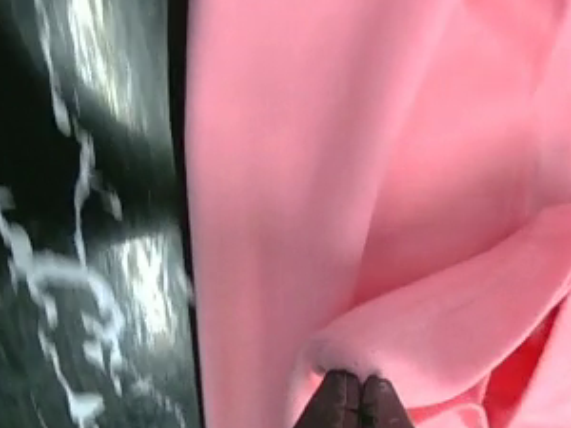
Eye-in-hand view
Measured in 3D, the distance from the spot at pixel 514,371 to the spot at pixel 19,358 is 0.117 metres.
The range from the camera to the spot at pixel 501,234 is 0.209 metres.
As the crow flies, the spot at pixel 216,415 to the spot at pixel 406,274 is 0.063 metres.
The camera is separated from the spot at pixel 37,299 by 0.173 metres.
